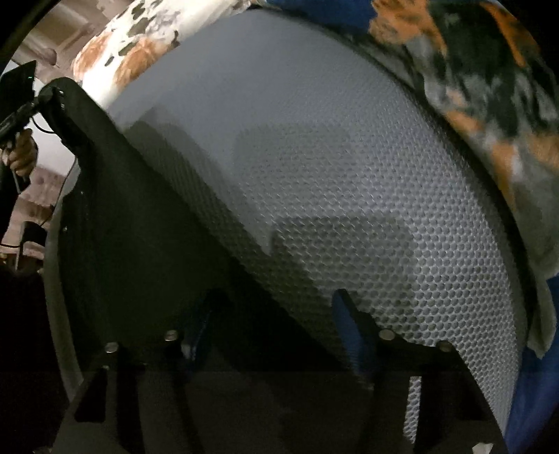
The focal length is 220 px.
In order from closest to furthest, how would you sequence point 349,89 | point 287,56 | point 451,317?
1. point 451,317
2. point 349,89
3. point 287,56

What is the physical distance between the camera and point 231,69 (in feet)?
0.669

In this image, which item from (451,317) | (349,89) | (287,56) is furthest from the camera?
(287,56)

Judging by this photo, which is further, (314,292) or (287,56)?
(287,56)

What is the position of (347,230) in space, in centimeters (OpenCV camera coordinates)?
(4.3, -0.4, 12.9)

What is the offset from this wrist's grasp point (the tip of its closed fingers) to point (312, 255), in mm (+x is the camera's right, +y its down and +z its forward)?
(20, -26, 4)

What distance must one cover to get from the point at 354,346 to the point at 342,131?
0.142 meters

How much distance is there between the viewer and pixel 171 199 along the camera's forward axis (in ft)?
0.574

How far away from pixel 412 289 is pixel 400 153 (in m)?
0.092

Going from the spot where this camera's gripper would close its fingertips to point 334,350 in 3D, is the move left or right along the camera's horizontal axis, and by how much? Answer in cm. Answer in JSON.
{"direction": "right", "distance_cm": 3.3}

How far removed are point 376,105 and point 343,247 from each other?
0.120m

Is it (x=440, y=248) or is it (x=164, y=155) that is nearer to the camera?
(x=440, y=248)

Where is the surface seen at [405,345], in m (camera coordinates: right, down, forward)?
(0.050, 0.043, 0.067)

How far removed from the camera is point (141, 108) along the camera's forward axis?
0.852ft

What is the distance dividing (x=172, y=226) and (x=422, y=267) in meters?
0.186

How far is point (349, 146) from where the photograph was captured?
0.139m

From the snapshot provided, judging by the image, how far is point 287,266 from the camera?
0.135m

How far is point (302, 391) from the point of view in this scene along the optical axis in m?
0.113

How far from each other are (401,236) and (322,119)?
10.6 centimetres

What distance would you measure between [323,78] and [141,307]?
267 millimetres

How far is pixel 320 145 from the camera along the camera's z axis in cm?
14.7

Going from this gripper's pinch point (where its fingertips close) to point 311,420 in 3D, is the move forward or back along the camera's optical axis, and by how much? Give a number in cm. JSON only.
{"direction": "back", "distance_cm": 2.6}

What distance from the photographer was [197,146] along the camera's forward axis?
0.186 m

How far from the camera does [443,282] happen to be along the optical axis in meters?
0.103

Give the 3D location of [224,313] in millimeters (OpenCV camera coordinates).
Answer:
(-36, 51, 137)

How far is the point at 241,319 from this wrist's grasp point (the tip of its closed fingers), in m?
0.030
